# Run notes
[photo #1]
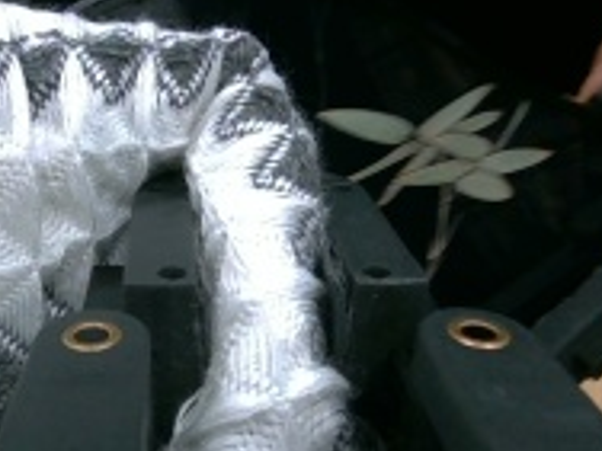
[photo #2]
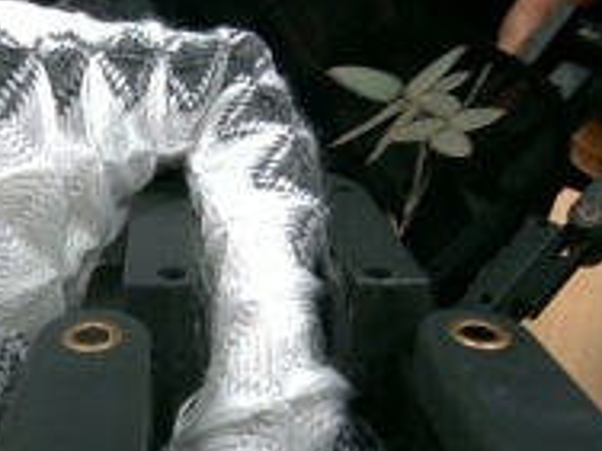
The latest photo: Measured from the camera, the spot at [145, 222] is 0.091 meters away.
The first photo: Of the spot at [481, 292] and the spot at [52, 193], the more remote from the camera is the spot at [481, 292].
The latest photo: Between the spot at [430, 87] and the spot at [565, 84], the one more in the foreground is the spot at [430, 87].
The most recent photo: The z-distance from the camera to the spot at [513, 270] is 0.194 meters.
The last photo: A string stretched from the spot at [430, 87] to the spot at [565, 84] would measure 0.091 meters.
